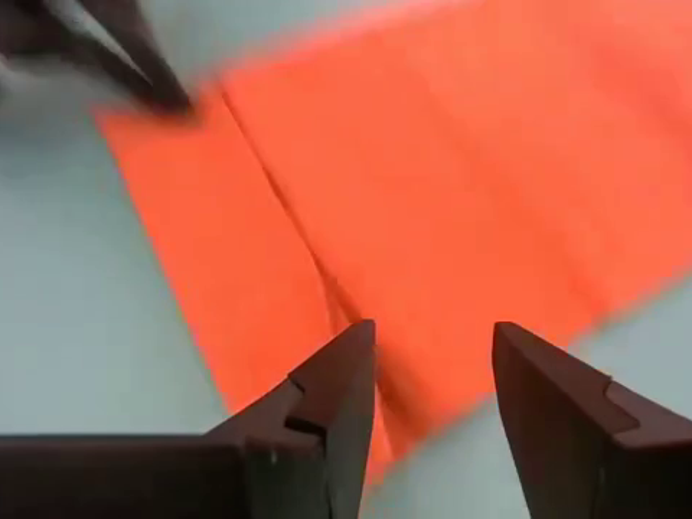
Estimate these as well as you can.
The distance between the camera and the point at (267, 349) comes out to 210 mm.
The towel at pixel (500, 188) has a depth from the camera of 240 mm.
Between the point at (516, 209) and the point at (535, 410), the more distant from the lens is the point at (516, 209).
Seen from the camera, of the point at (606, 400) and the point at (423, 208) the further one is the point at (423, 208).
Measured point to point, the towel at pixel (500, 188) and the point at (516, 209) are 15 mm apart.
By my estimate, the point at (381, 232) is 232 mm from the camera.
